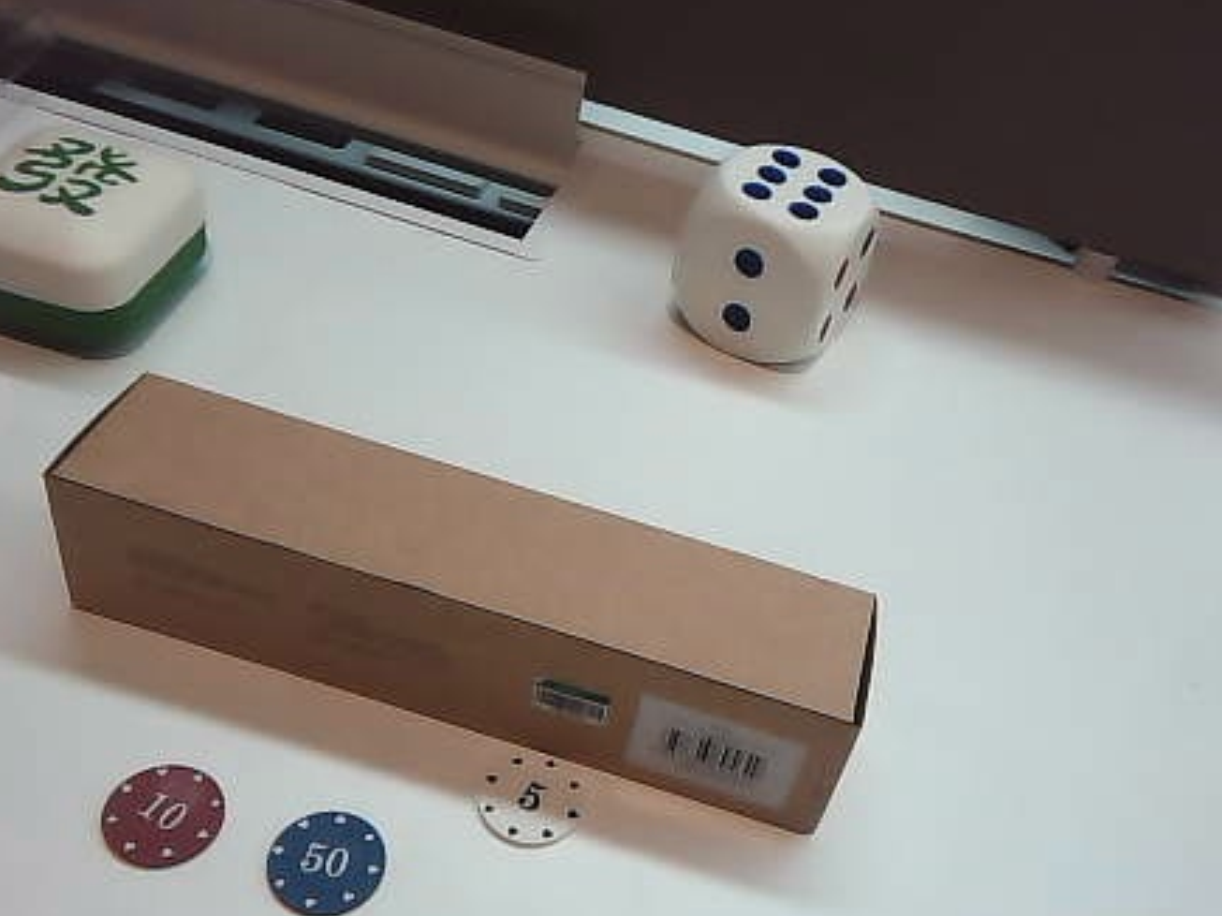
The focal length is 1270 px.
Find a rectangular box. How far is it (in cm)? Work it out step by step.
Position in the image: (462, 602)
Edge pixels: (50, 468), (860, 721)
Apparent size = sqrt((860 - 50)^2 + (721 - 468)^2) = 849 px
Physical size ≈ 29.0 cm
Distance from the camera = focal length * physical size / apparent size = 1270 * 29.0 / 849 = 43.4 cm
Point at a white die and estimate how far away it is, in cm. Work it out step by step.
Position in the image: (779, 257)
Edge pixels: (734, 358), (811, 152)
Apparent size = sqrt((811 - 734)^2 + (358 - 152)^2) = 220 px
Physical size ≈ 11.0 cm
Distance from the camera = focal length * physical size / apparent size = 1270 * 11.0 / 220 = 63.5 cm
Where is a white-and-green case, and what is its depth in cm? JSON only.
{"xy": [74, 240], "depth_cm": 54.3}
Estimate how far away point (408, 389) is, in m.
0.60
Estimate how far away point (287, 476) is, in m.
0.46
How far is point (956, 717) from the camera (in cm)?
52.6
